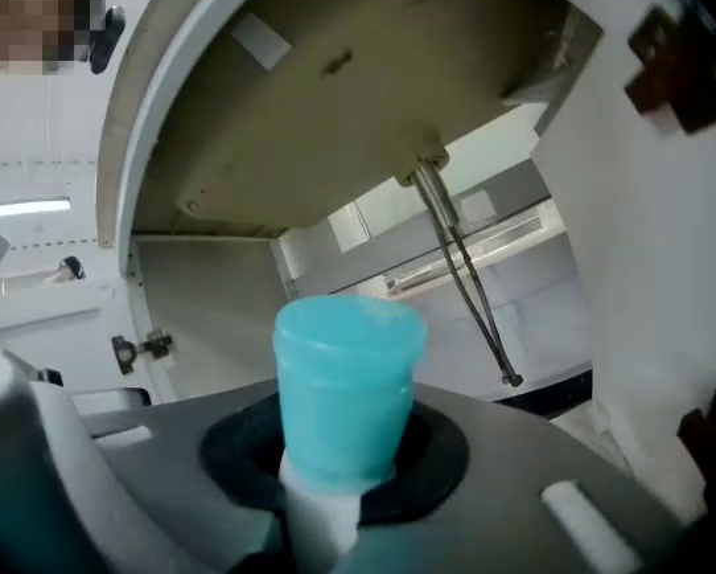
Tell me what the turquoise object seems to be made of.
Probably plastic
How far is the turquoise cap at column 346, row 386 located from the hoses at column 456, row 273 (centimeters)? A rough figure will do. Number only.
37
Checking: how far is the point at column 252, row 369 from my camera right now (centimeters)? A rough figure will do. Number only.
40
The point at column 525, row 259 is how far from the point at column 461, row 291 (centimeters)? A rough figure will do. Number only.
16
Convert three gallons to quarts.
12 quarts
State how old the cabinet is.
Can't tell from the photo
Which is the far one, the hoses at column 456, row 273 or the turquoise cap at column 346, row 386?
hoses
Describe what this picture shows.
A tilted close-up view shows a turquoise, cup-like object in front of an open white cabinet, with thin hoses hanging from the underside of what looks like a sink.
